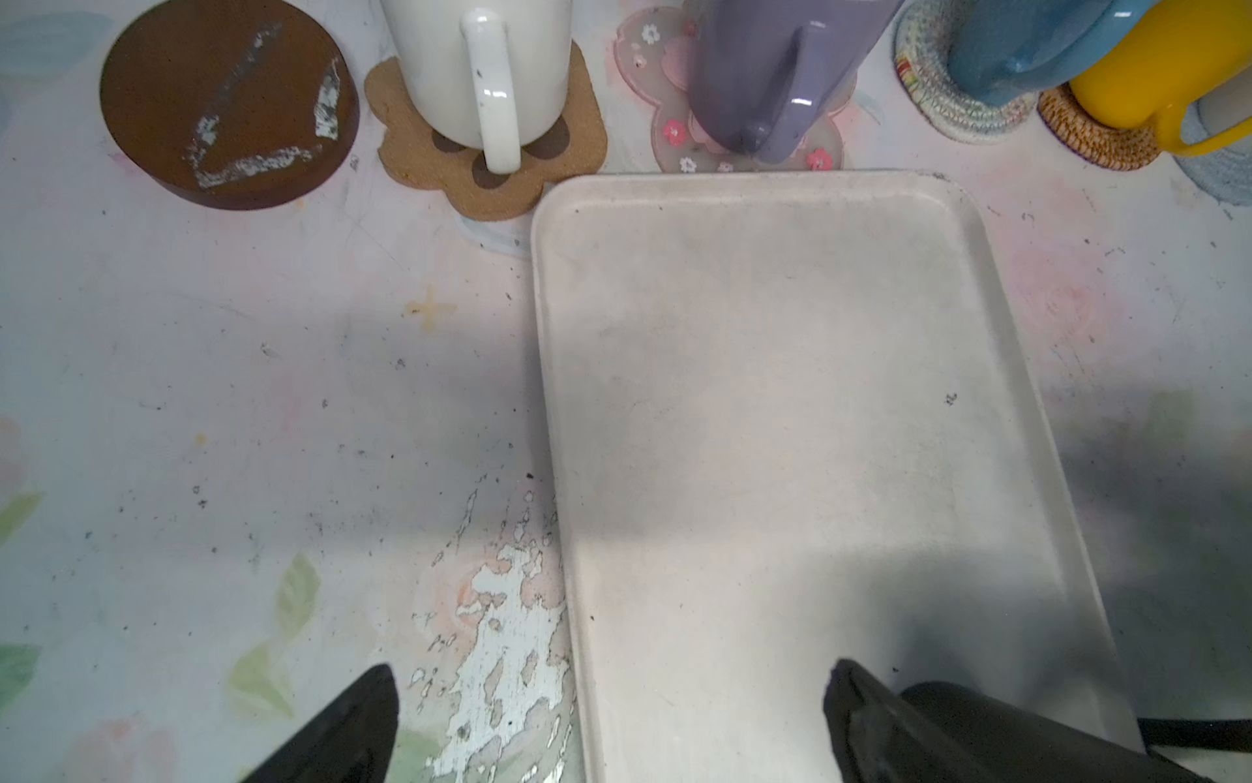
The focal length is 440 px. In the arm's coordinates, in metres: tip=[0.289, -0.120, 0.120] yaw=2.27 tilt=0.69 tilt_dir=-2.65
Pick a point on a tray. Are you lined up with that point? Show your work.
Tray: pixel (815, 496)
Where the gripper would land if lowered vertically: (566, 598)
Offset right in the picture ≈ 0.127 m
Offset up in the picture ≈ 0.042 m
Picture right, in the arm's axes = (cos(yaw), sin(yaw)) = (cos(2.27), sin(2.27)) = (-0.644, 0.765)
Picture up, in the arm's axes = (-sin(yaw), cos(yaw)) = (-0.765, -0.644)
Move = offset right * picture right + offset up * picture up = 0.127 * (-0.644, 0.765) + 0.042 * (-0.765, -0.644) = (-0.114, 0.070) m
Target = tip + move = (0.289, -0.120) + (-0.114, 0.070) = (0.175, -0.050) m
Length of the move = sqrt((-0.114)^2 + 0.070^2) = 0.134 m
Lined up (within 0.02 m)? 0.134 >= 0.02, so no
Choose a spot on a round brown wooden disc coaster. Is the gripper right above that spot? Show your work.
Round brown wooden disc coaster: pixel (228, 93)
Where the gripper would land if lowered vertically: (566, 598)
Offset right in the picture ≈ -0.162 m
Offset up in the picture ≈ 0.218 m
Picture right, in the arm's axes = (cos(yaw), sin(yaw)) = (cos(2.27), sin(2.27)) = (-0.644, 0.765)
Picture up, in the arm's axes = (-sin(yaw), cos(yaw)) = (-0.765, -0.644)
Move = offset right * picture right + offset up * picture up = -0.162 * (-0.644, 0.765) + 0.218 * (-0.765, -0.644) = (-0.062, -0.264) m
Target = tip + move = (0.289, -0.120) + (-0.062, -0.264) = (0.227, -0.384) m
Length of the move = sqrt((-0.062)^2 + (-0.264)^2) = 0.271 m
Lined up (within 0.02 m)? 0.271 >= 0.02, so no
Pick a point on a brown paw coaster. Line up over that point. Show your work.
Brown paw coaster: pixel (428, 161)
Where the gripper would land if lowered vertically: (566, 598)
Offset right in the picture ≈ -0.073 m
Offset up in the picture ≈ 0.200 m
Picture right, in the arm's axes = (cos(yaw), sin(yaw)) = (cos(2.27), sin(2.27)) = (-0.644, 0.765)
Picture up, in the arm's axes = (-sin(yaw), cos(yaw)) = (-0.765, -0.644)
Move = offset right * picture right + offset up * picture up = -0.073 * (-0.644, 0.765) + 0.200 * (-0.765, -0.644) = (-0.106, -0.185) m
Target = tip + move = (0.289, -0.120) + (-0.106, -0.185) = (0.183, -0.305) m
Length of the move = sqrt((-0.106)^2 + (-0.185)^2) = 0.213 m
Already lined up (within 0.02 m)? 0.213 >= 0.02, so no
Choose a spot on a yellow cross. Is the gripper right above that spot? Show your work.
Yellow cross: pixel (428, 308)
Where the gripper would land if lowered vertically: (566, 598)
Offset right in the picture ≈ -0.069 m
Offset up in the picture ≈ 0.127 m
Picture right, in the arm's axes = (cos(yaw), sin(yaw)) = (cos(2.27), sin(2.27)) = (-0.644, 0.765)
Picture up, in the arm's axes = (-sin(yaw), cos(yaw)) = (-0.765, -0.644)
Move = offset right * picture right + offset up * picture up = -0.069 * (-0.644, 0.765) + 0.127 * (-0.765, -0.644) = (-0.053, -0.135) m
Target = tip + move = (0.289, -0.120) + (-0.053, -0.135) = (0.236, -0.255) m
Length of the move = sqrt((-0.053)^2 + (-0.135)^2) = 0.145 m
Lined up (within 0.02 m)? 0.145 >= 0.02, so no
